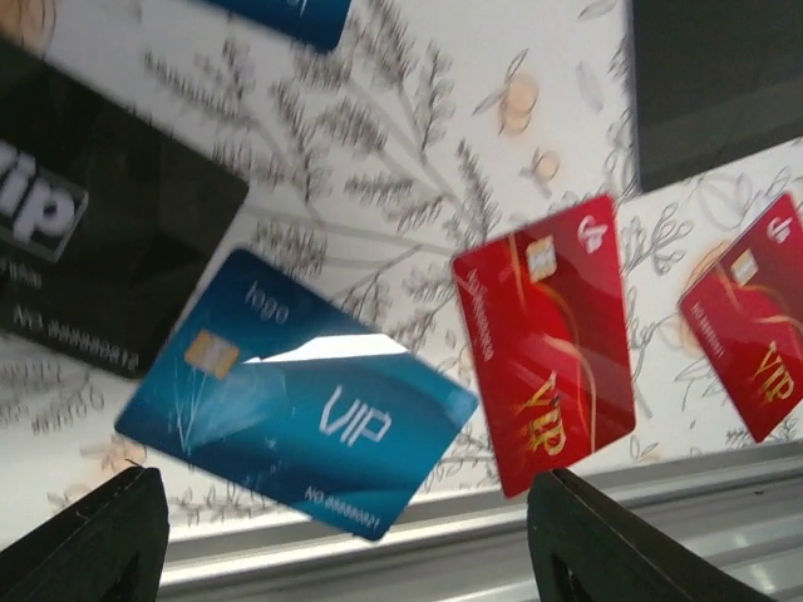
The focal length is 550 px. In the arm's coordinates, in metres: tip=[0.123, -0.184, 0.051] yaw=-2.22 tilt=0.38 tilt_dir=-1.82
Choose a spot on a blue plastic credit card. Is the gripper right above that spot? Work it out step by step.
Blue plastic credit card: at (301, 399)
Going straight down, the gripper lands at: (285, 386)
Gap right in the image ≈ 0.004 m
Gap up in the image ≈ -0.003 m
Image right, in the arm's axes = (cos(yaw), sin(yaw)) = (cos(-2.22), sin(-2.22)) = (-0.605, -0.797)
Image up, in the arm's axes = (-sin(yaw), cos(yaw)) = (0.797, -0.605)
Move = gap right × image right + gap up × image up = 0.004 × (-0.605, -0.797) + (-0.003) × (0.797, -0.605) = (-0.005, -0.001) m
Target = tip + move = (0.123, -0.184) + (-0.005, -0.001) = (0.118, -0.185) m
Length of the move = √((-0.005)² + (-0.001)²) = 0.005 m
Lined up (within 0.02 m)? 0.005 < 0.02, so yes
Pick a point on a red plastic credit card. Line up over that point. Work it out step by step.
Red plastic credit card: at (547, 343)
Going straight down, the gripper lands at: (285, 386)
Gap right in the image ≈ 0.080 m
Gap up in the image ≈ 0.000 m
Image right, in the arm's axes = (cos(yaw), sin(yaw)) = (cos(-2.22), sin(-2.22)) = (-0.605, -0.797)
Image up, in the arm's axes = (-sin(yaw), cos(yaw)) = (0.797, -0.605)
Move = gap right × image right + gap up × image up = 0.080 × (-0.605, -0.797) + 0.000 × (0.797, -0.605) = (-0.048, -0.064) m
Target = tip + move = (0.123, -0.184) + (-0.048, -0.064) = (0.075, -0.248) m
Length of the move = √((-0.048)² + (-0.064)²) = 0.080 m
Lined up already (within 0.02 m)? 0.080 ≥ 0.02, so no
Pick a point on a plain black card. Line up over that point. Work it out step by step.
Plain black card: at (739, 82)
Going straight down, the gripper lands at: (285, 386)
Gap right in the image ≈ 0.139 m
Gap up in the image ≈ 0.074 m
Image right, in the arm's axes = (cos(yaw), sin(yaw)) = (cos(-2.22), sin(-2.22)) = (-0.605, -0.797)
Image up, in the arm's axes = (-sin(yaw), cos(yaw)) = (0.797, -0.605)
Move = gap right × image right + gap up × image up = 0.139 × (-0.605, -0.797) + 0.074 × (0.797, -0.605) = (-0.025, -0.156) m
Target = tip + move = (0.123, -0.184) + (-0.025, -0.156) = (0.098, -0.340) m
Length of the move = √((-0.025)² + (-0.156)²) = 0.158 m
Lined up already (within 0.02 m)? 0.158 ≥ 0.02, so no
